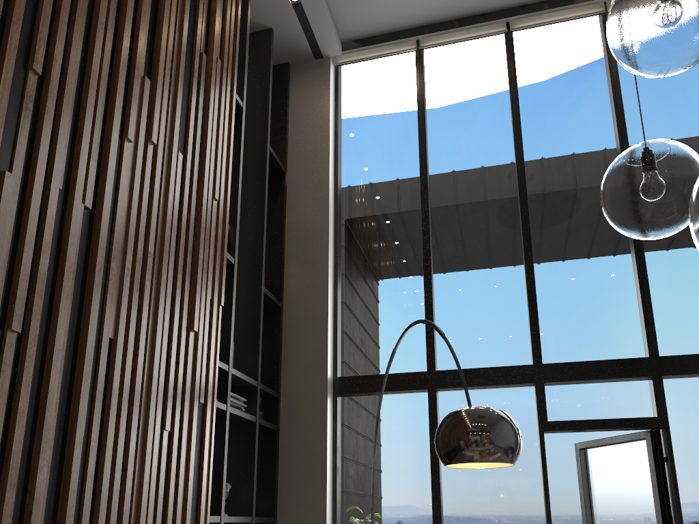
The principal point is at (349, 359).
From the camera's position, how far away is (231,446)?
4.59 meters

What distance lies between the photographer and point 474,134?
5590mm

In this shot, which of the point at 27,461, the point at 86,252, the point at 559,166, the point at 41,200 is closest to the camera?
the point at 27,461

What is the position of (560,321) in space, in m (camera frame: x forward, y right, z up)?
(4.95, 1.74, 0.32)

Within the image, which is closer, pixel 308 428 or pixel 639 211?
pixel 639 211

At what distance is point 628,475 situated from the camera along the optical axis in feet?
15.6

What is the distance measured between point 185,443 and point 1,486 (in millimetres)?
1214

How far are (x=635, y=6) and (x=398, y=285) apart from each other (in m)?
4.20

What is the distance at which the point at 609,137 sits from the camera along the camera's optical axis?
17.2 ft

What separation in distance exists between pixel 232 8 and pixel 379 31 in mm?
2088

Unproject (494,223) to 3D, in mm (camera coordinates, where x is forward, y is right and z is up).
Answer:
(5316, 1291, 1209)

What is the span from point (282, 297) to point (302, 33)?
255 cm

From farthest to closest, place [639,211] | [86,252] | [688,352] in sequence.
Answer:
[688,352], [86,252], [639,211]

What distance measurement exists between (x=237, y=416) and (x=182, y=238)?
4.84 ft

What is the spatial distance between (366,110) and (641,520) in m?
4.48

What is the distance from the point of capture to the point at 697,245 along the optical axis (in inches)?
34.9

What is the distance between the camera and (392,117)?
587cm

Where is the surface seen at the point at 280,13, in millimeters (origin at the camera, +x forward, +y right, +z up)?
(5412, -621, 3135)

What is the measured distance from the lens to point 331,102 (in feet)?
19.1

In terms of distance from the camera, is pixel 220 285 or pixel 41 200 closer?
pixel 41 200

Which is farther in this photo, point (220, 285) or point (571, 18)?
point (571, 18)

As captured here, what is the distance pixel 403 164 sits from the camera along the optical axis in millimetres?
5703

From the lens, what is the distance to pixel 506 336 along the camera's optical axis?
5.03 meters
